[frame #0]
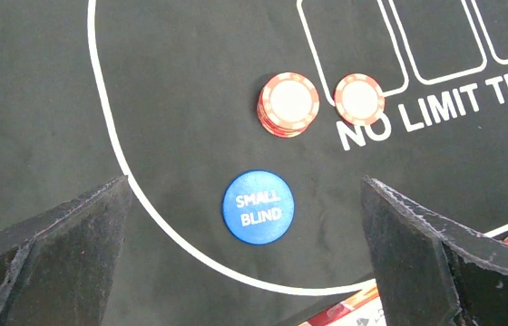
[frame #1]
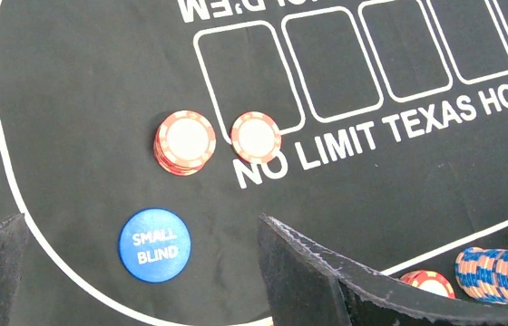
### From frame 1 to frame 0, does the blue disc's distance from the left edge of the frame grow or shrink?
Grow

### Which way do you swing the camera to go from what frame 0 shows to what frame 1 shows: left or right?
Right

